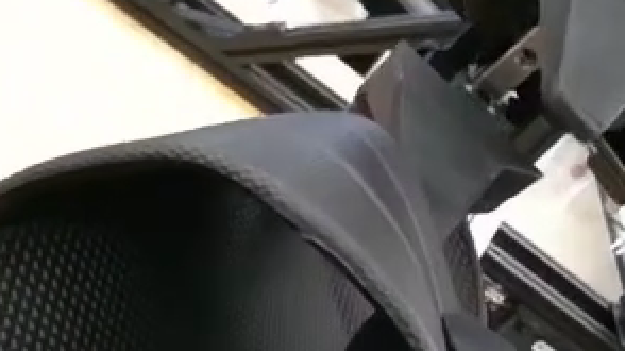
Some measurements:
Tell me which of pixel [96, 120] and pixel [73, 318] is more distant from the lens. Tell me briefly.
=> Pixel [96, 120], by depth.
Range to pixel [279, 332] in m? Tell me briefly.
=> Close to 0.148 m.
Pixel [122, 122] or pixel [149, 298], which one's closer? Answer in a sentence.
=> Pixel [149, 298] is closest.
